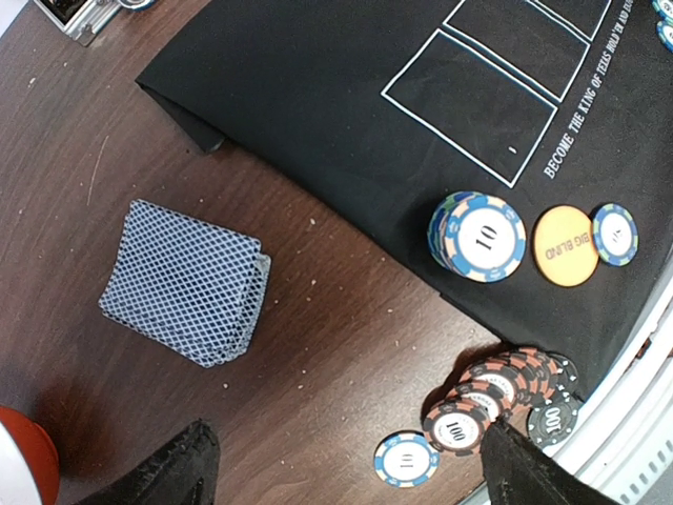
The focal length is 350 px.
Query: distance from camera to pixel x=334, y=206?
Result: 19.5 cm
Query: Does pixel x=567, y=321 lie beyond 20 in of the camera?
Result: Nope
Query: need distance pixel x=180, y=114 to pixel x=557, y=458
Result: 34.0 cm
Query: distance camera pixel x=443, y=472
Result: 19.2 cm
